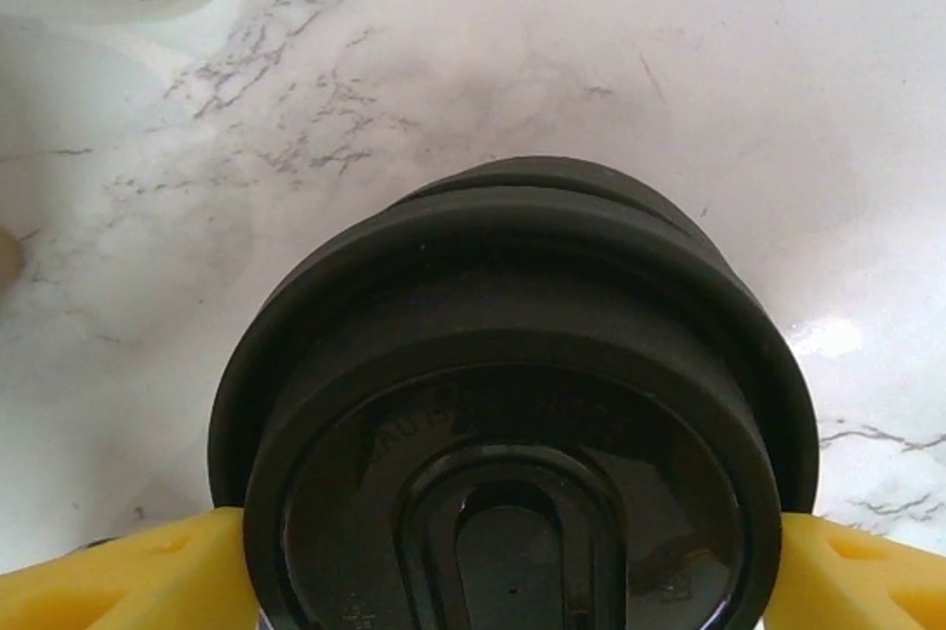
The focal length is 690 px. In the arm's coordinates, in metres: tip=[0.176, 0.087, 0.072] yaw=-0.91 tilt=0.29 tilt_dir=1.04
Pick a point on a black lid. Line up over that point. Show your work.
Black lid: at (512, 441)
Spot straight below the gripper: (509, 546)
Offset right in the picture ≈ 0.001 m
Offset up in the picture ≈ 0.019 m
Picture right, in the arm's axes = (cos(yaw), sin(yaw)) = (cos(-0.91), sin(-0.91)) = (0.614, -0.790)
Picture up, in the arm's axes = (-sin(yaw), cos(yaw)) = (0.790, 0.614)
Move = offset right × picture right + offset up × picture up = 0.001 × (0.614, -0.790) + 0.019 × (0.790, 0.614) = (0.016, 0.011) m
New position = tip + move = (0.176, 0.087) + (0.016, 0.011) = (0.192, 0.098) m
Distance to move = √(0.016² + 0.011²) = 0.019 m
Lined up already (within 0.02 m)? 0.019 < 0.02, so yes
